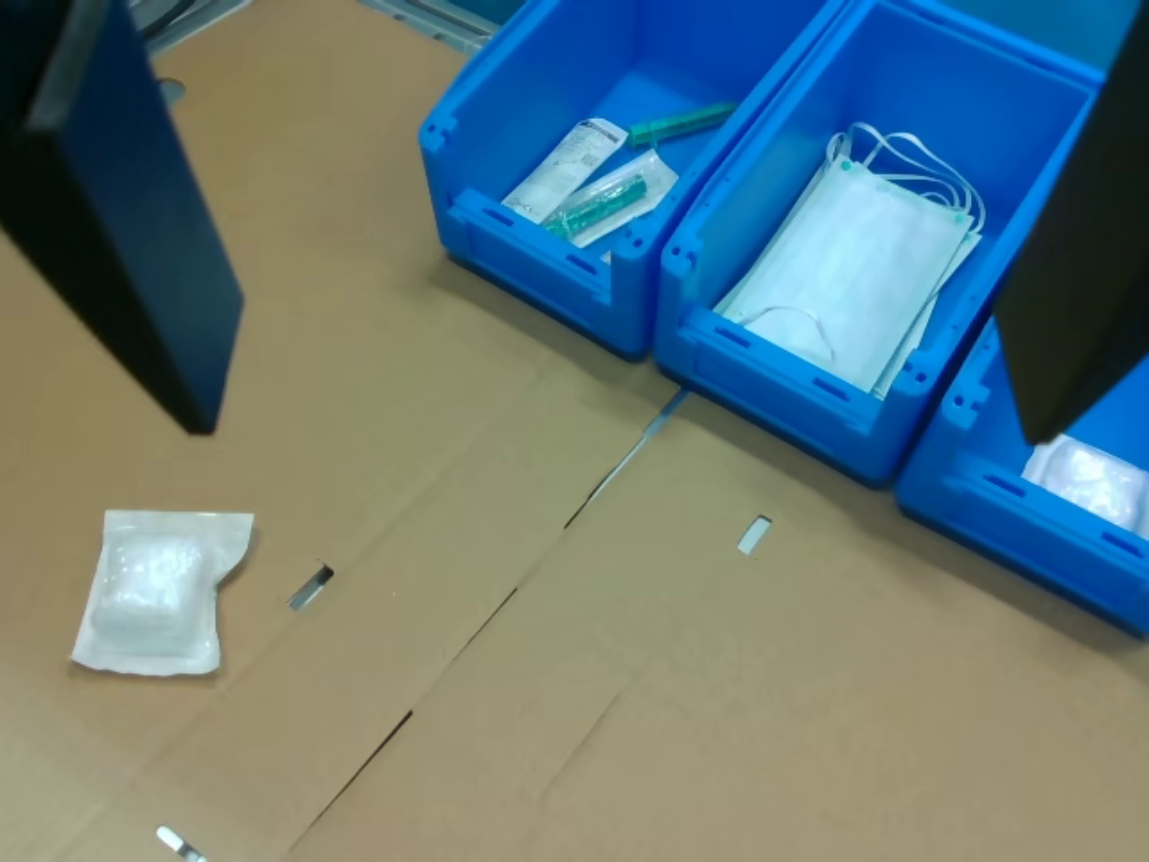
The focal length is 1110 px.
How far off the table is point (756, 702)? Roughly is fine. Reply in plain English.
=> It's 0 centimeters up.
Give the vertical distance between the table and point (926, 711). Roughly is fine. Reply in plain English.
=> Its height is 0 centimeters.
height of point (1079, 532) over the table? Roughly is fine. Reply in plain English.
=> Its height is 6 centimeters.
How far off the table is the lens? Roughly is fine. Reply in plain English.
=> The camera is at 49 centimeters.
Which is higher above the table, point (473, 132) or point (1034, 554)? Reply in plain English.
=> It's point (473, 132).
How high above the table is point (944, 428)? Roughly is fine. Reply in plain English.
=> It's 9 centimeters up.
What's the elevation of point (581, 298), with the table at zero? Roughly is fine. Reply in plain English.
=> Its height is 4 centimeters.
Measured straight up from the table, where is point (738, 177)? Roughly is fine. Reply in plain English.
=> Its height is 12 centimeters.
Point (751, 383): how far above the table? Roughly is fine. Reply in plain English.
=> It's 4 centimeters up.
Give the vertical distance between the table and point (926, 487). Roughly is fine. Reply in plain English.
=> Its height is 4 centimeters.
